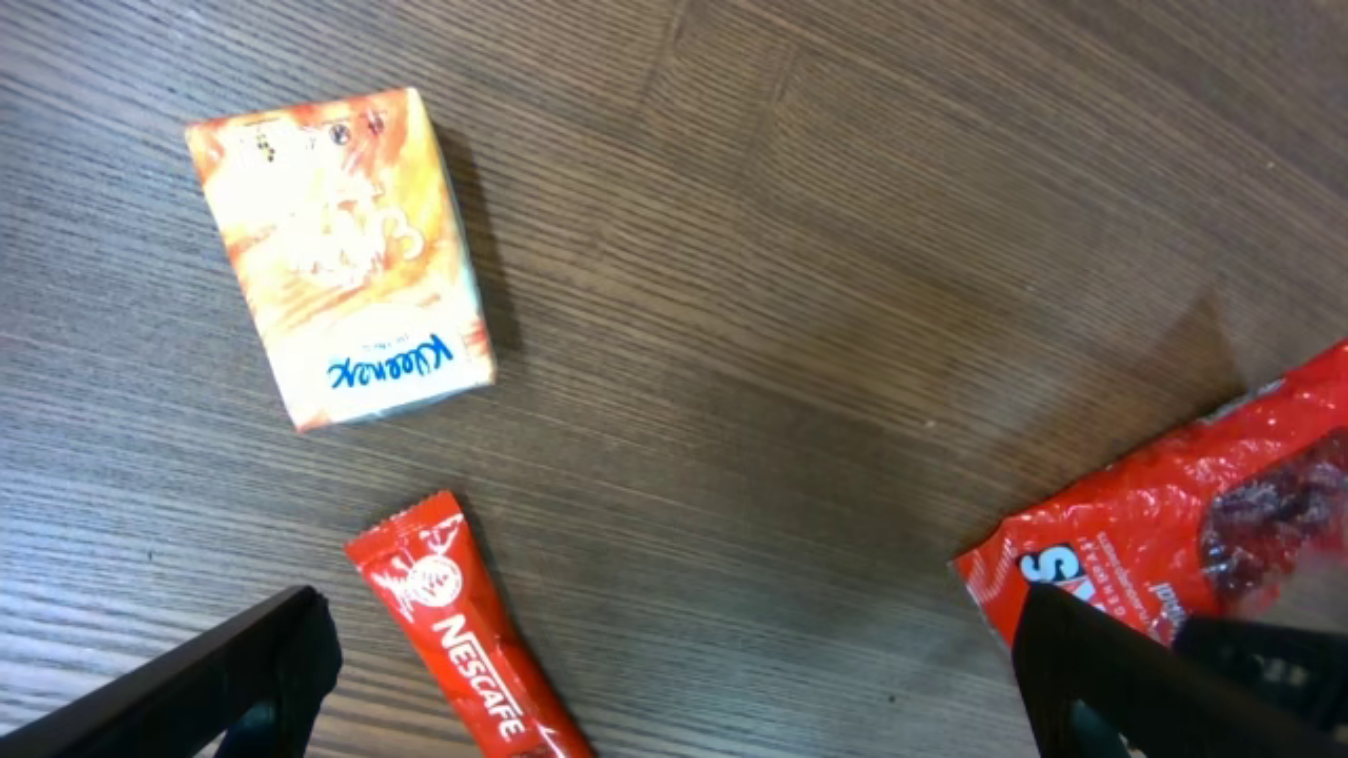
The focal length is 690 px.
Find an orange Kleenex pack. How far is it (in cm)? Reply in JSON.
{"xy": [329, 196], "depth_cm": 15.9}
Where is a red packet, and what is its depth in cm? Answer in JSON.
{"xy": [413, 556], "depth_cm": 19.5}
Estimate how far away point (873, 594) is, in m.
0.250
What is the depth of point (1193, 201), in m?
0.256
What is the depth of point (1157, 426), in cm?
27.1
